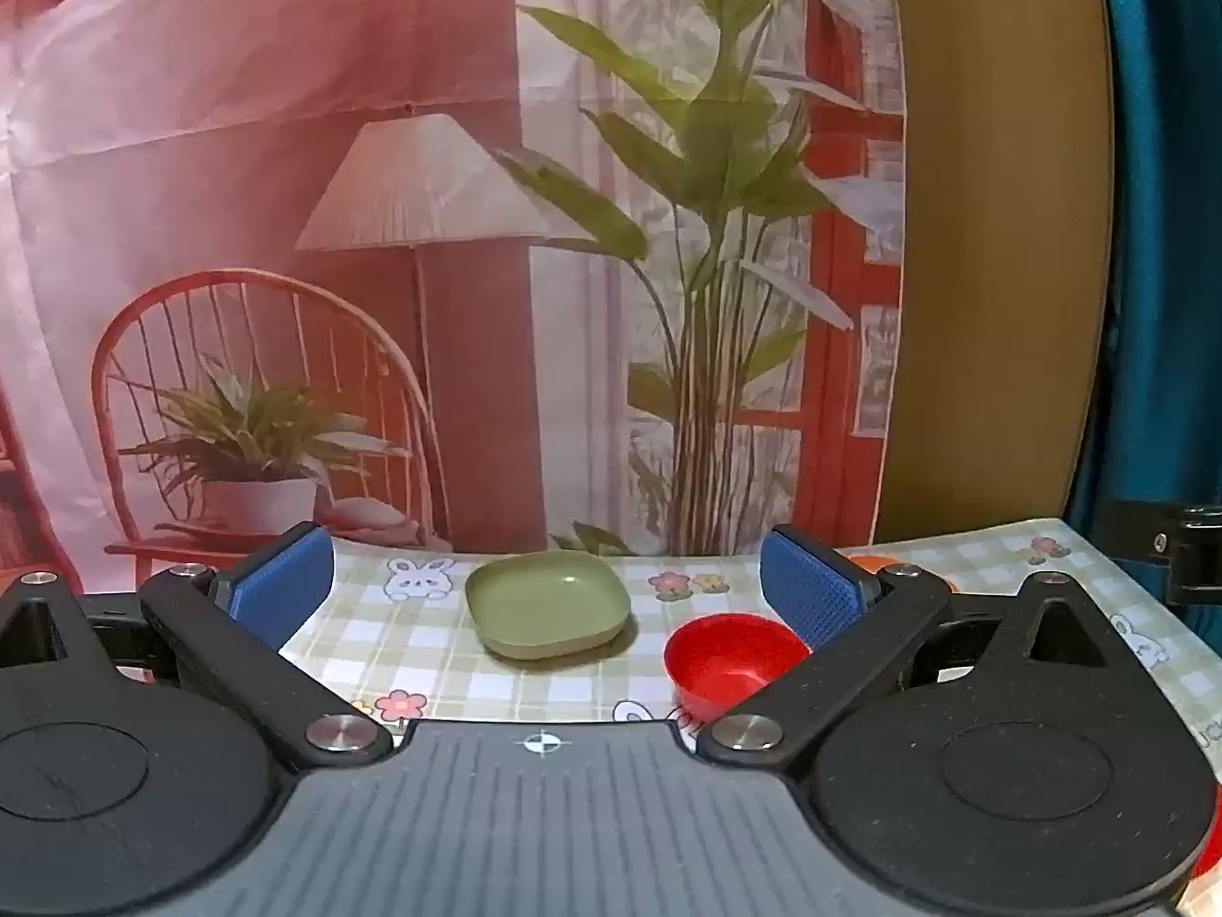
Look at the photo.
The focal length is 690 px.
Edge to edge, how wide is the green square plate located at (x=549, y=606) in cm?
about 14.0 cm
So which is further, the green square plate located at (x=549, y=606) or the red bowl located at (x=728, y=661)?
the green square plate
